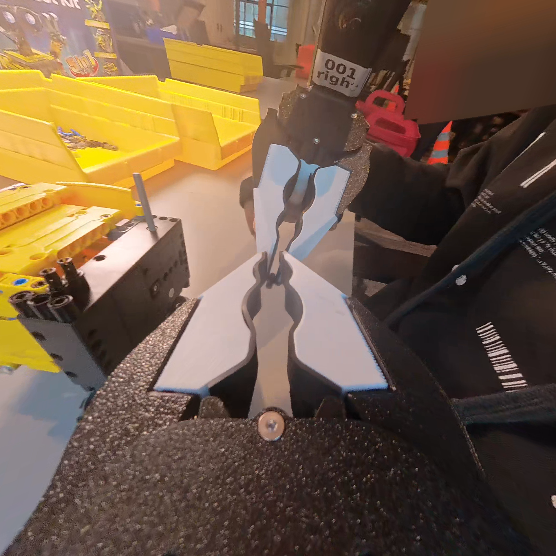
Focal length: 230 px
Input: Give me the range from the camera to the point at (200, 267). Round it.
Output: 27 centimeters
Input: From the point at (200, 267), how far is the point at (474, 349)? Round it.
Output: 25 centimeters
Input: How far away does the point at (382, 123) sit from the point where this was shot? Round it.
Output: 86 centimeters
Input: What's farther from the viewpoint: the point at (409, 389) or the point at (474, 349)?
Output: the point at (474, 349)
